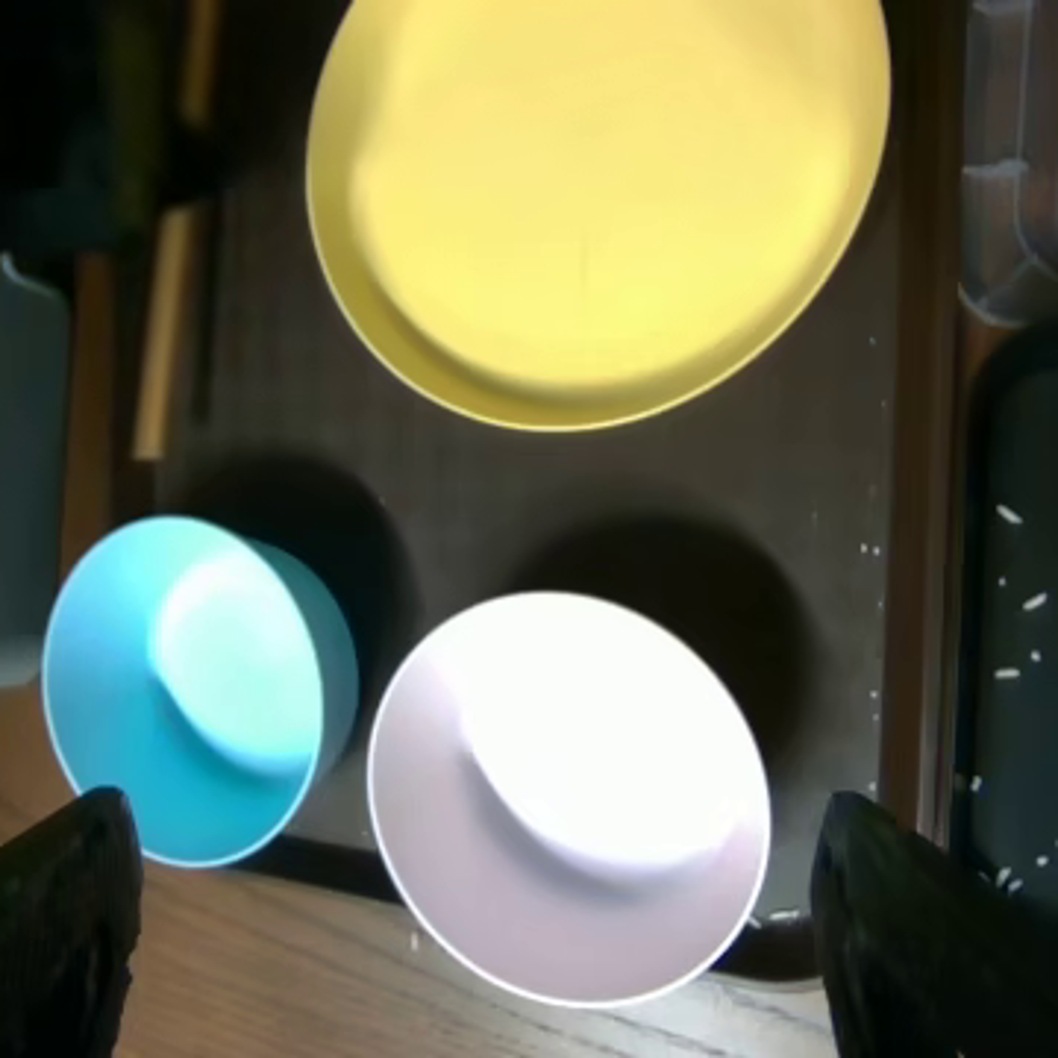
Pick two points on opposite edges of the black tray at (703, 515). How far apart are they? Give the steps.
True size: about 26.3 cm
Edge pixels: (171, 430), (882, 543)
Size in the image = sqrt((882 - 171)^2 + (543 - 430)^2) = 720 px
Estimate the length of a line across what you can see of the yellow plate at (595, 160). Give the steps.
True size: about 17.8 cm
Edge pixels: (312, 216), (859, 216)
Size in the image = 859 - 312 = 547 px
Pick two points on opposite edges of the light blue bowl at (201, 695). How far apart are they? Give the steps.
True size: about 11.5 cm
Edge pixels: (75, 572), (309, 787)
Size in the image = sqrt((309 - 75)^2 + (787 - 572)^2) = 318 px
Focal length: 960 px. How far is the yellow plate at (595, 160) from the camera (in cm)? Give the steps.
Depth = focal length * true size / size in the image = 960 * 17.8 / 547 = 31.2 cm
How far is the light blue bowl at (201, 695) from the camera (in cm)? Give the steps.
Depth = focal length * true size / size in the image = 960 * 11.5 / 318 = 34.7 cm
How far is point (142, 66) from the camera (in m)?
0.26
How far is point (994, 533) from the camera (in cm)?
27.0
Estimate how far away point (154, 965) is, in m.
0.40
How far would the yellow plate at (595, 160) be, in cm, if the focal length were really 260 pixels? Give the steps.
Depth = focal length * true size / size in the image = 260 * 17.8 / 547 = 8.5 cm
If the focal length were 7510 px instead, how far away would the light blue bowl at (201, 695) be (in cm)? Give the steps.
Depth = focal length * true size / size in the image = 7510 * 11.5 / 318 = 271.6 cm
